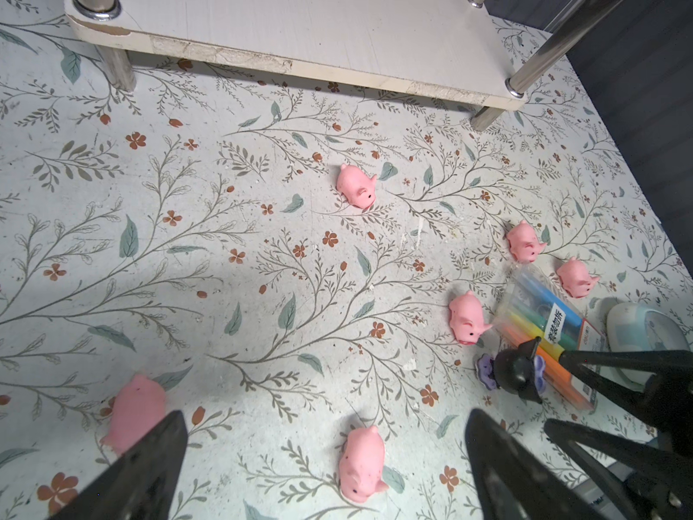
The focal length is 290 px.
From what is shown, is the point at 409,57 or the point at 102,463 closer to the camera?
the point at 102,463

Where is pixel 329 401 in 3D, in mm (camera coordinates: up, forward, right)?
(-111, 245, -15)

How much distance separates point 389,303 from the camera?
0.982 feet

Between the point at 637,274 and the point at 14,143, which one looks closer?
the point at 14,143

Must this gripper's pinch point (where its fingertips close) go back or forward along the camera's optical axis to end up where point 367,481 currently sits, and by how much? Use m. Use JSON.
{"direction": "forward", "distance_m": 0.119}

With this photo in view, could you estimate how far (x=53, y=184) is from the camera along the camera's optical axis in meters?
0.21

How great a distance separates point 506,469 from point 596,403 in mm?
394

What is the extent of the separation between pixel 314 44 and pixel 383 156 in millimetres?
136

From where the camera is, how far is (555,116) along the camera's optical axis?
56.7 cm

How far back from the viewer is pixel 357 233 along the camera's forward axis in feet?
1.02

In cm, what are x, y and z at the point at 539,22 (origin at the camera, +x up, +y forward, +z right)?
(50.6, 69.8, 43.6)

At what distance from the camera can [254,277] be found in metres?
0.25

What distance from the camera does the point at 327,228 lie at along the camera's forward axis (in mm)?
300

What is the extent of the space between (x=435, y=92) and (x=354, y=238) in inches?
7.53

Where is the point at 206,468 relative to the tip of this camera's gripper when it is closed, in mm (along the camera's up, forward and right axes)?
(-86, 104, -91)

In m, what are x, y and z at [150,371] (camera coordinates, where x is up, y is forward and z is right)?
(-0.076, 0.202, -0.143)

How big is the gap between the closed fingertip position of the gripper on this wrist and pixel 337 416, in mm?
166

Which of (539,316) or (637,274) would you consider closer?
(539,316)

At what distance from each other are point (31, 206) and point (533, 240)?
500 millimetres

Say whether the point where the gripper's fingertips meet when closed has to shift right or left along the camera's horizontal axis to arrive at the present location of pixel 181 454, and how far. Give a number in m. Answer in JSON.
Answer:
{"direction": "left", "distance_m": 0.044}

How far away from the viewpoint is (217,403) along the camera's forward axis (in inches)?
8.36

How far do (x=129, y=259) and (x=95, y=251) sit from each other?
0.078ft

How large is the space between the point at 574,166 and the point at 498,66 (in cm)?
23.8

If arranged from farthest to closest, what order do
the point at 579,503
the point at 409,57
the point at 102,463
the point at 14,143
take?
the point at 409,57 → the point at 14,143 → the point at 102,463 → the point at 579,503

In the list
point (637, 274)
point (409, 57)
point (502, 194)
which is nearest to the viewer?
point (409, 57)

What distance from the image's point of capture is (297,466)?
8.67 inches

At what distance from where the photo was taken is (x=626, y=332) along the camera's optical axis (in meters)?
0.39
